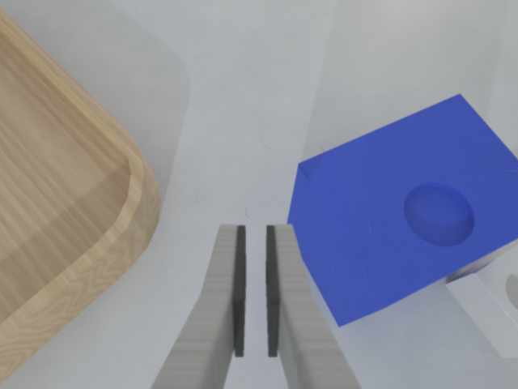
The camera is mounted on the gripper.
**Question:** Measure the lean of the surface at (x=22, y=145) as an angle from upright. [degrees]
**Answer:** Around 90°.

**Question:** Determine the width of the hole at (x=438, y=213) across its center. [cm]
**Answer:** Around 2.5 centimetres.

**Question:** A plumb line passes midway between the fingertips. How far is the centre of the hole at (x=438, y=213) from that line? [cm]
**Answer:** Around 7.0 centimetres.

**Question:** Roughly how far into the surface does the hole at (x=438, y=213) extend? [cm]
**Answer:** Around 0.3 centimetres.

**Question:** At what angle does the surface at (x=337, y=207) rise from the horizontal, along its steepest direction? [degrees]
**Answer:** Around 0°.

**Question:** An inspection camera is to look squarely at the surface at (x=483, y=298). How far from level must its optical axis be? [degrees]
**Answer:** Around 0°.

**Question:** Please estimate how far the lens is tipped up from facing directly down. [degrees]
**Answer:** Around 24°.

